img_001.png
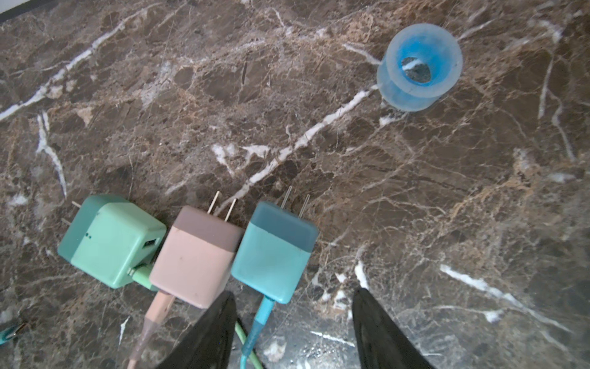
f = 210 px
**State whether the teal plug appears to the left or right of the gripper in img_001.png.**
left

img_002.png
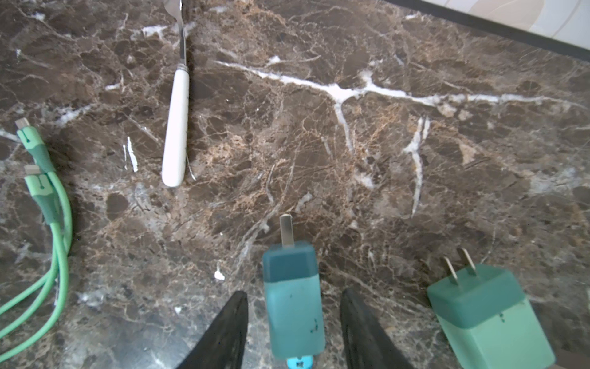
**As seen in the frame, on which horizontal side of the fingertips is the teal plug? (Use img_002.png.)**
right

